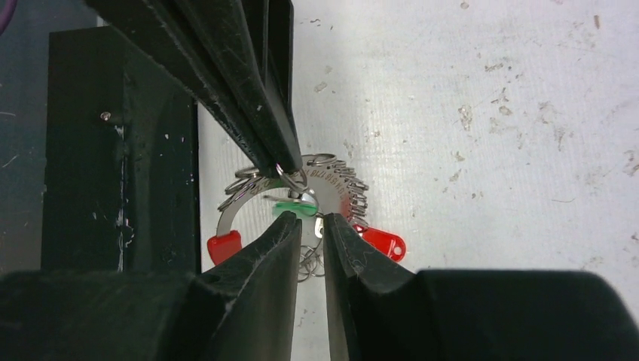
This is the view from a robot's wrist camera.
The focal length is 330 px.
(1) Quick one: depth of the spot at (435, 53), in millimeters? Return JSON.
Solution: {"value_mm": 278}
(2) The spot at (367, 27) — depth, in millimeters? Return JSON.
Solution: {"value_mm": 285}
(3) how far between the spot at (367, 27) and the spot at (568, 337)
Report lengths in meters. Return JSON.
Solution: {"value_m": 0.295}
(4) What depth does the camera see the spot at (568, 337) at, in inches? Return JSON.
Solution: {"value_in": 1.2}
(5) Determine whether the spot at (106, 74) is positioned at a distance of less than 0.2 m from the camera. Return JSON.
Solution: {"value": false}
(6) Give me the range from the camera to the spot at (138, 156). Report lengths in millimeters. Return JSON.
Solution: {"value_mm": 279}
